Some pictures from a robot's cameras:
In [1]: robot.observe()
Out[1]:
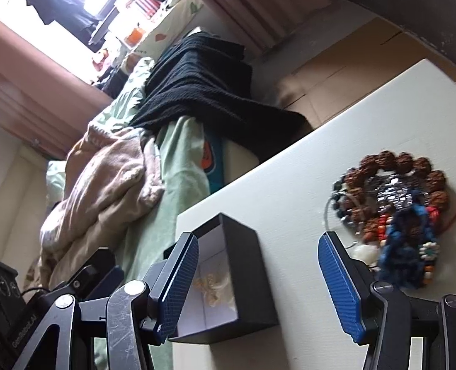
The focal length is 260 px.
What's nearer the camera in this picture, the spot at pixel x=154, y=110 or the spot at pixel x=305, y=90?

The spot at pixel x=154, y=110.

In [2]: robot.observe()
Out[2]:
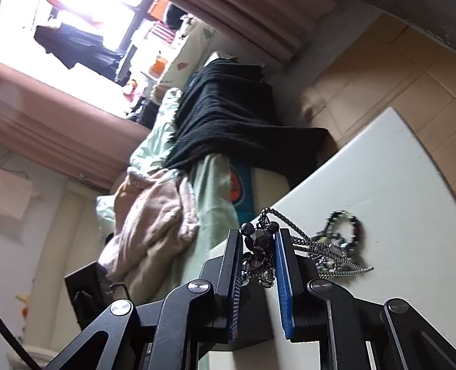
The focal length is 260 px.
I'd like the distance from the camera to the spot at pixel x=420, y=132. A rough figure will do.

23 inches.

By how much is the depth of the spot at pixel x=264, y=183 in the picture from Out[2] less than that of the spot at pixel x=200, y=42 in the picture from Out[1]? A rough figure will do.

7 inches.

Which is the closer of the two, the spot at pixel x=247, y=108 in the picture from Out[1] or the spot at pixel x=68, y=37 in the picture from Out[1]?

The spot at pixel x=247, y=108 in the picture from Out[1].

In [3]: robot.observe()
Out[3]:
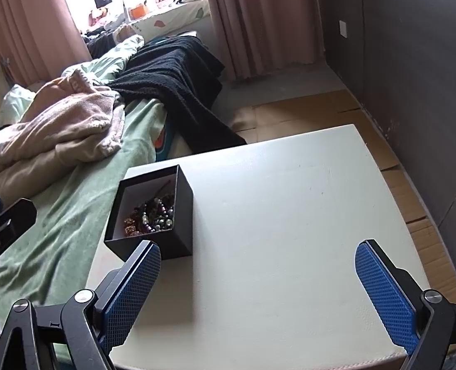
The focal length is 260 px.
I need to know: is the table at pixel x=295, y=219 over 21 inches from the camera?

No.

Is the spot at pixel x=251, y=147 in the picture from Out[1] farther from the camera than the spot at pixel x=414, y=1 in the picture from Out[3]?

Yes.

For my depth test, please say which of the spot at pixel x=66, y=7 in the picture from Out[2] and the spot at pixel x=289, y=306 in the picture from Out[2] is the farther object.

The spot at pixel x=66, y=7 in the picture from Out[2].

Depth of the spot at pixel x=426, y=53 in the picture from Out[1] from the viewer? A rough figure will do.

24 inches.

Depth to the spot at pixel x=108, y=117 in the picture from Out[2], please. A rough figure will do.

70 inches.

